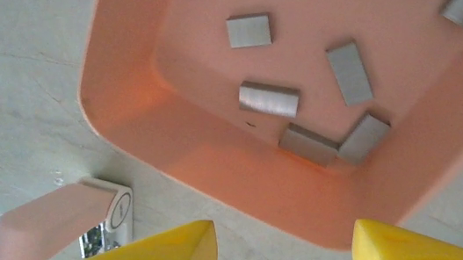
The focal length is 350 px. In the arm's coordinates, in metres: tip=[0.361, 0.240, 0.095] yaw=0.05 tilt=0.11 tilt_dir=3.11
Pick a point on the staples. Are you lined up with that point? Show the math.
Staples: at (350, 72)
Going straight down, the gripper lands at: (298, 115)
Offset right in the picture ≈ 0.021 m
Offset up in the picture ≈ 0.022 m
Picture right, in the arm's axes = (cos(yaw), sin(yaw)) = (cos(0.05), sin(0.05)) = (0.999, 0.050)
Picture up, in the arm's axes = (-sin(yaw), cos(yaw)) = (-0.050, 0.999)
Move = offset right × picture right + offset up × picture up = 0.021 × (0.999, 0.050) + 0.022 × (-0.050, 0.999) = (0.020, 0.023) m
Target = tip + move = (0.361, 0.240) + (0.020, 0.023) = (0.381, 0.263) m
Length of the move = √(0.020² + 0.023²) = 0.030 m
Lined up (within 0.02 m)? 0.030 ≥ 0.02, so no
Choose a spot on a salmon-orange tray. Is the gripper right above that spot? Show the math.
Salmon-orange tray: at (133, 11)
Going straight down, the gripper lands at: (298, 115)
Offset right in the picture ≈ -0.062 m
Offset up in the picture ≈ 0.050 m
Picture right, in the arm's axes = (cos(yaw), sin(yaw)) = (cos(0.05), sin(0.05)) = (0.999, 0.050)
Picture up, in the arm's axes = (-sin(yaw), cos(yaw)) = (-0.050, 0.999)
Move = offset right × picture right + offset up × picture up = -0.062 × (0.999, 0.050) + 0.050 × (-0.050, 0.999) = (-0.064, 0.047) m
Target = tip + move = (0.361, 0.240) + (-0.064, 0.047) = (0.297, 0.287) m
Length of the move = √((-0.064)² + 0.047²) = 0.079 m
Lined up (within 0.02 m)? 0.079 ≥ 0.02, so no
